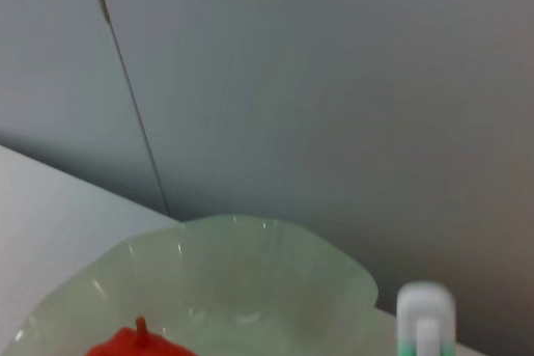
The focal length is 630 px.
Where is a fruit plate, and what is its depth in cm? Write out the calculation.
Pixel: (234, 288)
Endpoints: (58, 288), (376, 288)
Span in the image = 376 − 58 = 318 px
Real span ≈ 20.0 cm
Depth = focal length × real span / span in the image = 630 × 20.0 / 318 = 39.6 cm
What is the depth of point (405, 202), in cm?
40.9
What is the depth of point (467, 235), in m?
0.391
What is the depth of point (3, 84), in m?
0.675
